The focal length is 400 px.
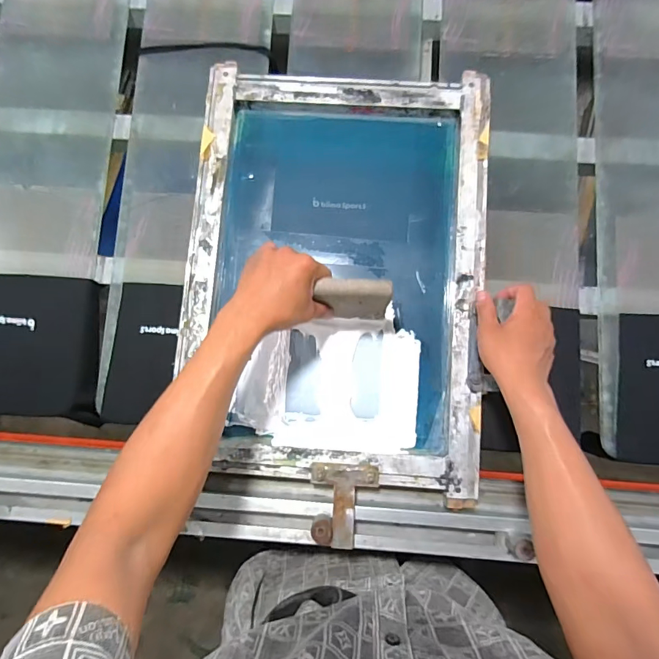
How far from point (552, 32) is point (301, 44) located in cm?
36.0

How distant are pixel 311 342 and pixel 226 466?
0.190 meters

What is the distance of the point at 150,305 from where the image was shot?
1.852ft

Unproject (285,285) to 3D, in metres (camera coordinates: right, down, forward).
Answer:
(-0.044, -0.043, 0.402)

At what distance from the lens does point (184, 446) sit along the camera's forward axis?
33.7 cm

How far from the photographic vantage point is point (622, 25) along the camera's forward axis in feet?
1.865

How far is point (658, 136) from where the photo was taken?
56.2 centimetres

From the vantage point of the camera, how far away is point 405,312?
546mm

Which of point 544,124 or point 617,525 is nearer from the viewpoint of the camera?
point 617,525

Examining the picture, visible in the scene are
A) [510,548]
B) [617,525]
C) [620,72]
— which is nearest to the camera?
[617,525]

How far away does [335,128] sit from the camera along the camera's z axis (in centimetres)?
56.4

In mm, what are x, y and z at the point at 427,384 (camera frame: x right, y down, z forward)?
(129, 73, 532)

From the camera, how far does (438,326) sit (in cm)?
53.9

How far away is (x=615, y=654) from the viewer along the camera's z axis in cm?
29.2

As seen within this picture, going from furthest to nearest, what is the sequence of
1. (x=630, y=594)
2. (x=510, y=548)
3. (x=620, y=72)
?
1. (x=620, y=72)
2. (x=510, y=548)
3. (x=630, y=594)

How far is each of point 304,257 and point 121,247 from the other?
0.309 m

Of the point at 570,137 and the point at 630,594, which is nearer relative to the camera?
the point at 630,594

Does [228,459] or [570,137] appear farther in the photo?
[570,137]

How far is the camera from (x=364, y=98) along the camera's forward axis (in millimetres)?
553

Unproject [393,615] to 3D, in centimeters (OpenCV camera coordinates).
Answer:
(5.4, 24.3, 34.4)

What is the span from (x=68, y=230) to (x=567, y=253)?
699mm

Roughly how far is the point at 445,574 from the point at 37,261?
0.718m

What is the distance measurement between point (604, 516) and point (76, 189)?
737 millimetres
